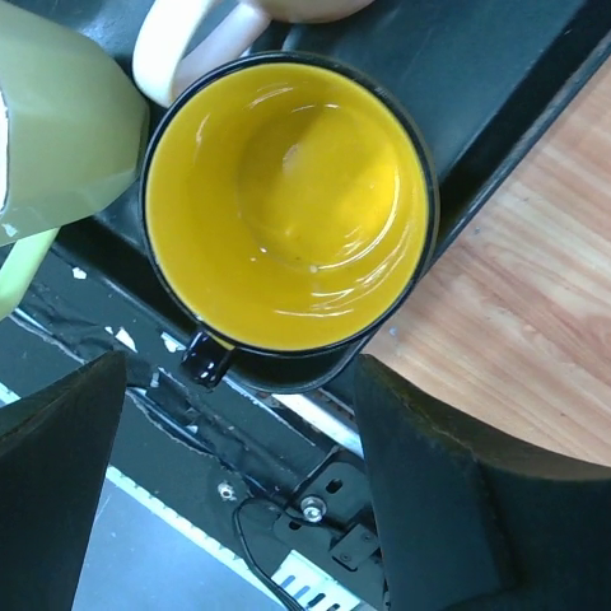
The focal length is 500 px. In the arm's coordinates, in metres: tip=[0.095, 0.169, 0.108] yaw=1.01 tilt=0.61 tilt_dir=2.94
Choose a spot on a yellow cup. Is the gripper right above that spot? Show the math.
Yellow cup: at (289, 191)
Spot straight below the gripper: (246, 353)
Offset right in the image: about 0.000 m
Offset up in the image: about 0.045 m
Image right, in the arm's axes = (cos(yaw), sin(yaw)) = (cos(1.01), sin(1.01)) = (0.532, 0.847)
Image up, in the arm's axes = (-sin(yaw), cos(yaw)) = (-0.847, 0.532)
Move = offset right * image right + offset up * image up = 0.000 * (0.532, 0.847) + 0.045 * (-0.847, 0.532) = (-0.038, 0.024) m
Goal = tip + move = (0.095, 0.169) + (-0.038, 0.024) = (0.057, 0.193) m
Distance to move = sqrt((-0.038)^2 + 0.024^2) = 0.045 m
Lined up (within 0.02 m)? 0.045 >= 0.02, so no
